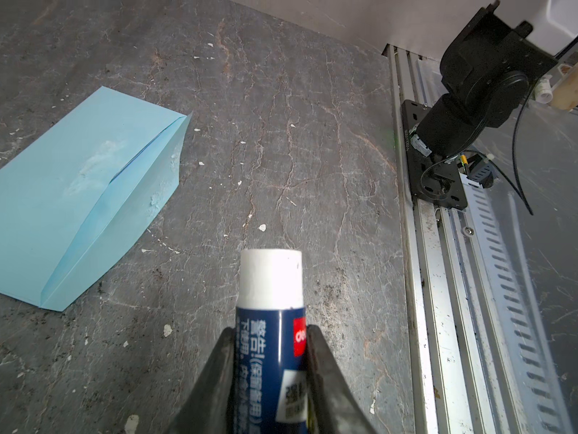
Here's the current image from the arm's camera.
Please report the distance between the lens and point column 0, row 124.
Roughly 0.219 meters
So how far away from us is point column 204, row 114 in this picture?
Roughly 0.296 meters
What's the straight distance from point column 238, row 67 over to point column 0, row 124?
Roughly 0.288 meters
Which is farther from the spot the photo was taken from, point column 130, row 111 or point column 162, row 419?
Point column 130, row 111
